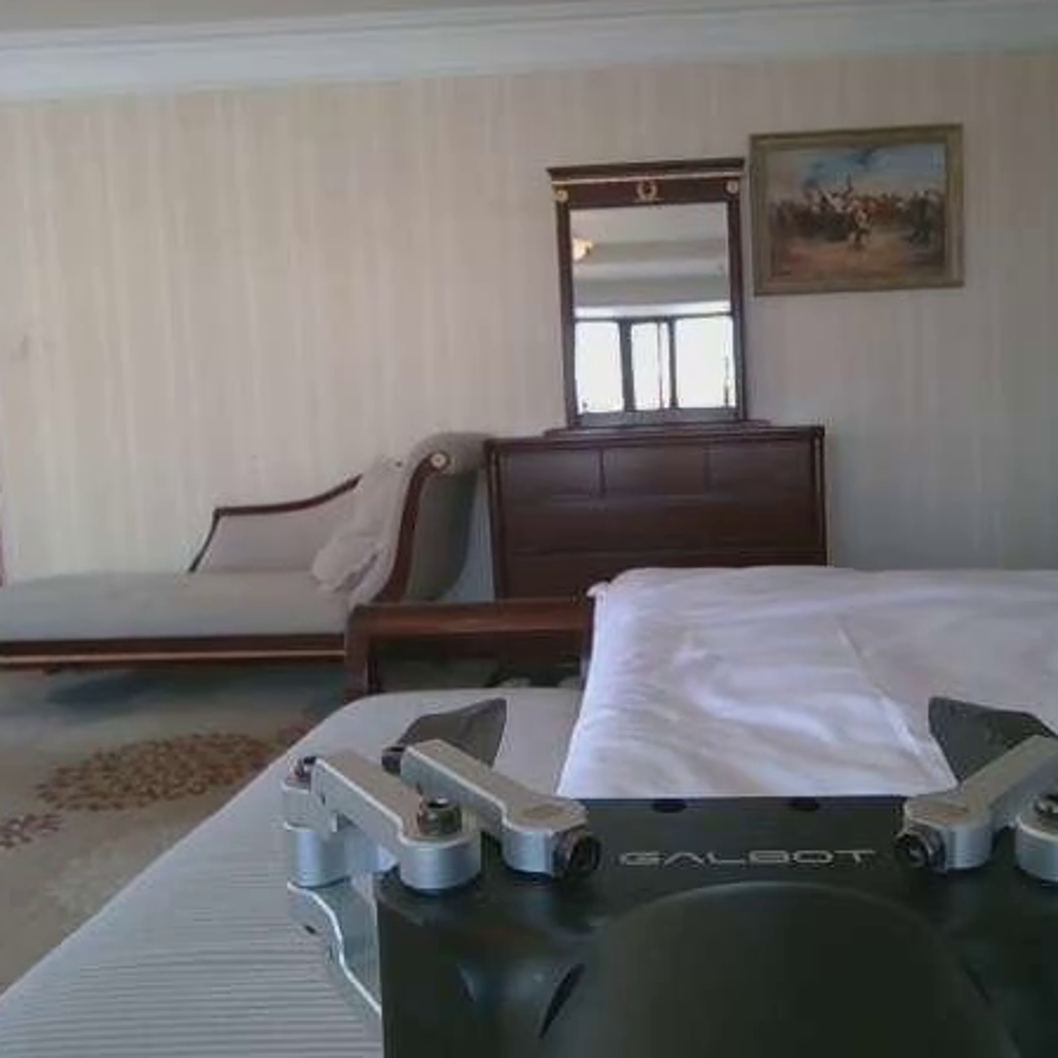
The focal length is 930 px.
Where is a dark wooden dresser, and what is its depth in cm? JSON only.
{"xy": [594, 505], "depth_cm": 314.5}
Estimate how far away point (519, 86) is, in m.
3.49
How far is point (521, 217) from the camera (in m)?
3.53
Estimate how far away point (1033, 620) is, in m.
1.17
